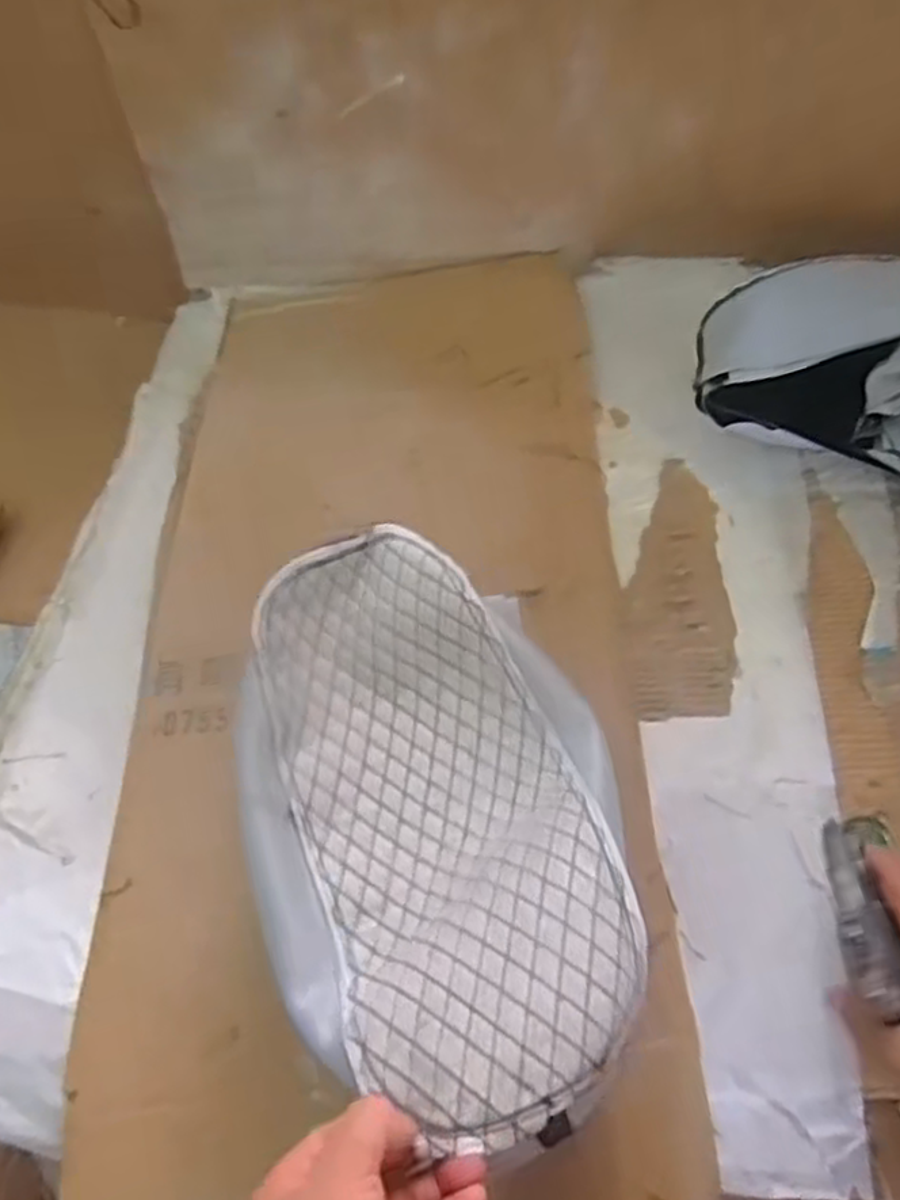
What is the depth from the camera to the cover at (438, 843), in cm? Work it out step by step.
Edge pixels: (373, 525), (503, 1157)
Physical size across the line of sight ≈ 33.5 cm
Apparent size = √((503 - 373)² + (1157 - 525)²) = 645 px
Focal length ≈ 930 px
Depth = focal length × physical size / apparent size = 930 × 33.5 / 645 = 48.3 cm
